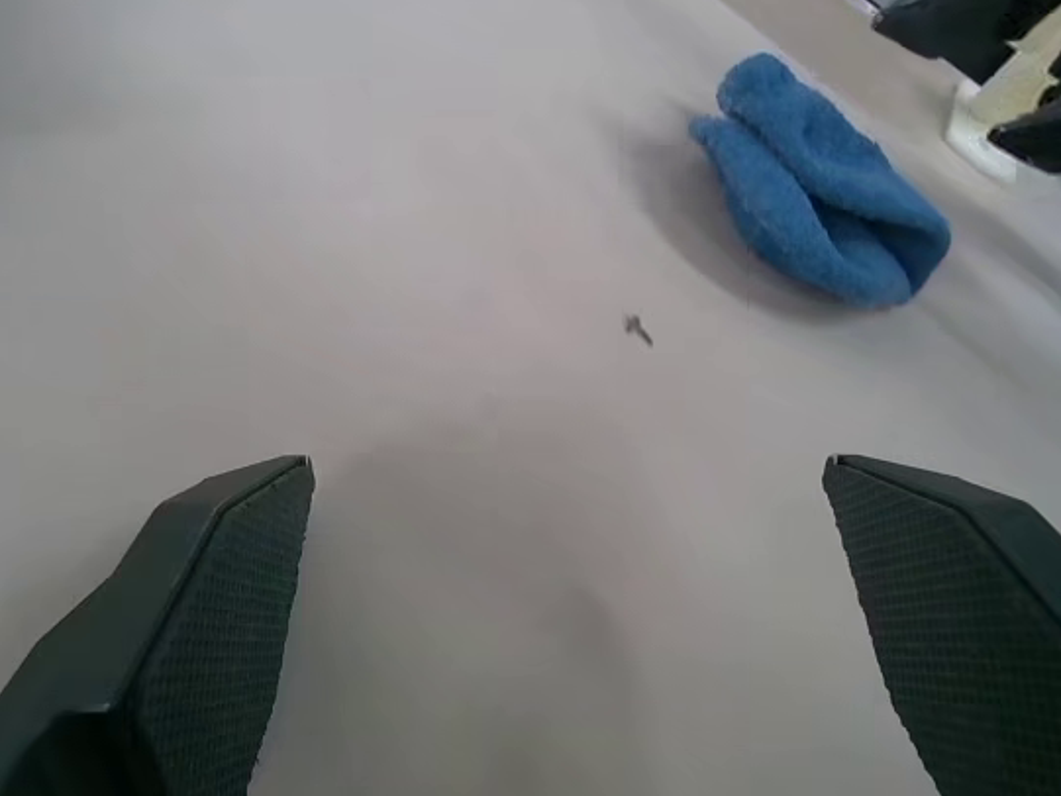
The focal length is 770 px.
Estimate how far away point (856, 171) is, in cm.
22.4
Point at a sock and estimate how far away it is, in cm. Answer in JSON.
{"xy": [822, 187], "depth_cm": 21.4}
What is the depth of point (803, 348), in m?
0.207
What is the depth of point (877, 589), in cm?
8.8
